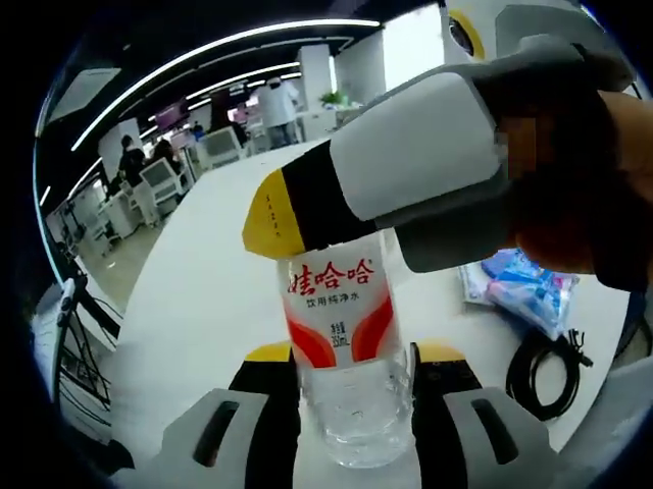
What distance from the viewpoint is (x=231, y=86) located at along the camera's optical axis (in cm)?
214.2

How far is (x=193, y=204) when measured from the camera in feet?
1.799

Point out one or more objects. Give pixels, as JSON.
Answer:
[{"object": "clear water bottle", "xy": [342, 357]}]

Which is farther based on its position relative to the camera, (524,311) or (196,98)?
(196,98)

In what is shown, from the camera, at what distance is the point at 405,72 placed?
2928 millimetres

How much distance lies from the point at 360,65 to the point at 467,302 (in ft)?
19.287

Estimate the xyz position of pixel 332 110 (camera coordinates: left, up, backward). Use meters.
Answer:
(0.221, 2.041, -2.688)

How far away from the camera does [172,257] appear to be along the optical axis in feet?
1.139

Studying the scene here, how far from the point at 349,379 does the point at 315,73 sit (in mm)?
6149

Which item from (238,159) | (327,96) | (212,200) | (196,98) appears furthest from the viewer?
(196,98)

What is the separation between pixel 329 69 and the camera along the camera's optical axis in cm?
414.1

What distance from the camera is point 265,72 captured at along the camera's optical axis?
12.308 ft

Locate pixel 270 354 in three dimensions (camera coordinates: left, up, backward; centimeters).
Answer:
(3.5, -4.8, -8.7)

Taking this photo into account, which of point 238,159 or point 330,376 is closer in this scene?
point 330,376

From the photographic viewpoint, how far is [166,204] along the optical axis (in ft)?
6.925

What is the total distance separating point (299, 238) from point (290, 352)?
0.191ft

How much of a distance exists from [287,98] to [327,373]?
2845 mm

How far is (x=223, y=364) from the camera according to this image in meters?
0.186
